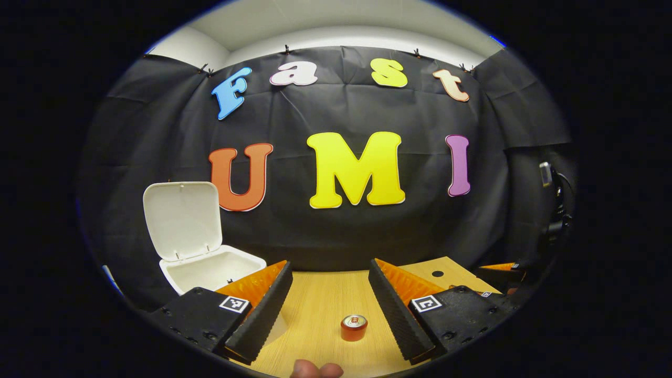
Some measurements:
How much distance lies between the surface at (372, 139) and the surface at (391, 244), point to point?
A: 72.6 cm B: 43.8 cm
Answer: B
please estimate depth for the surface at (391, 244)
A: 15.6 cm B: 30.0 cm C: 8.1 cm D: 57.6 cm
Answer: D
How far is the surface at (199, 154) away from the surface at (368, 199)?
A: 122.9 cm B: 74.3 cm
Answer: B
